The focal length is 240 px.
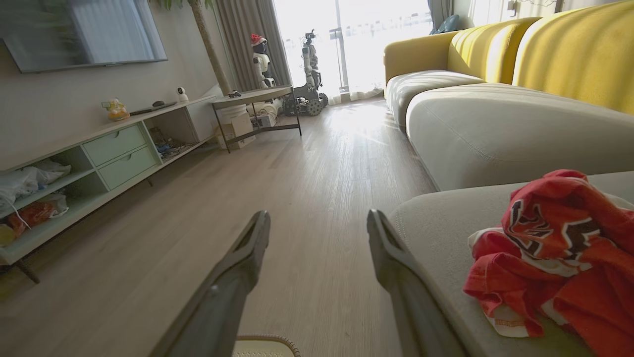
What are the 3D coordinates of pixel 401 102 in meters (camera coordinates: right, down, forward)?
(0.585, -0.514, 1.675)

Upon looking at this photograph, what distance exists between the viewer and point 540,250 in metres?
0.207

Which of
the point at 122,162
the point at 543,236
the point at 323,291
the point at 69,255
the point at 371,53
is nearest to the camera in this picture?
the point at 543,236

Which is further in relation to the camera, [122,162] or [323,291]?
[122,162]

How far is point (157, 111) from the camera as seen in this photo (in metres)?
1.796

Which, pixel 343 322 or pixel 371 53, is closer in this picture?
pixel 343 322

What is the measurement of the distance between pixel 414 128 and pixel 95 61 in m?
2.153

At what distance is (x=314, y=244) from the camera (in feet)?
3.132

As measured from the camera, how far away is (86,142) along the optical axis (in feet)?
4.258

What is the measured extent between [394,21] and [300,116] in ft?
5.927

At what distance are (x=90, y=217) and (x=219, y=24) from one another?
287.4 centimetres

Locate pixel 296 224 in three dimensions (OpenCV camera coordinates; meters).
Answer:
(-0.085, 0.207, 1.096)

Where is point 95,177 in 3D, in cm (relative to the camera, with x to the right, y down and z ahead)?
(-124.8, -0.4, 136.5)

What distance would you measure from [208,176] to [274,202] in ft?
2.711

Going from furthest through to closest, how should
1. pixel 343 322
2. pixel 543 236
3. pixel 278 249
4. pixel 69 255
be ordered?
1. pixel 69 255
2. pixel 278 249
3. pixel 343 322
4. pixel 543 236

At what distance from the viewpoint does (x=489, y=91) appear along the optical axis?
43.42 inches

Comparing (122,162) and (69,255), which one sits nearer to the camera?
(69,255)

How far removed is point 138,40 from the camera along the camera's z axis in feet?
6.618

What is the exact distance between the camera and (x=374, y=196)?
3.878 ft

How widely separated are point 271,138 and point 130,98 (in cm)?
120.6

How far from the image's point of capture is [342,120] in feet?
8.679

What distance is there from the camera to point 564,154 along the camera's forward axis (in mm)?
559

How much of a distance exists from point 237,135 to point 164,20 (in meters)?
1.402
